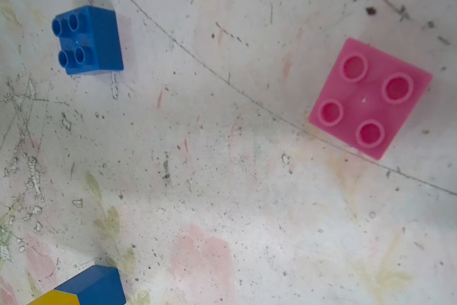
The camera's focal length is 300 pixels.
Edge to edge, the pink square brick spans 3.1 centimetres.
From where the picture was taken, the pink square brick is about 11.0 centimetres away.
